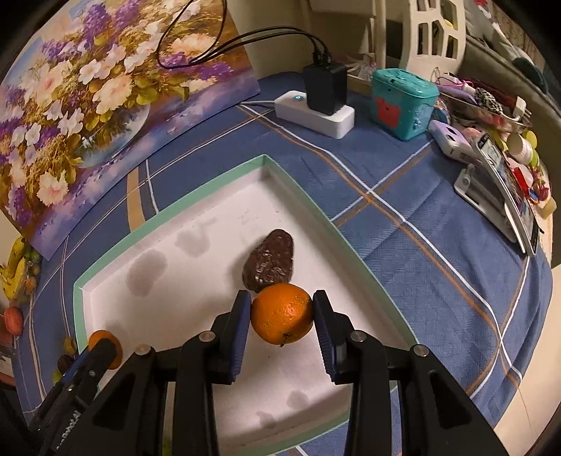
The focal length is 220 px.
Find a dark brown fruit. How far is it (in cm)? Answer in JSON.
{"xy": [267, 266], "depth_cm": 14.8}
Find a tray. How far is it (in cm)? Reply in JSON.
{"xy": [160, 287], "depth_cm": 18.6}
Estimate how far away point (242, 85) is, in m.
0.313
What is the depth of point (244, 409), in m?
0.127
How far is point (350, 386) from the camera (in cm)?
12.6
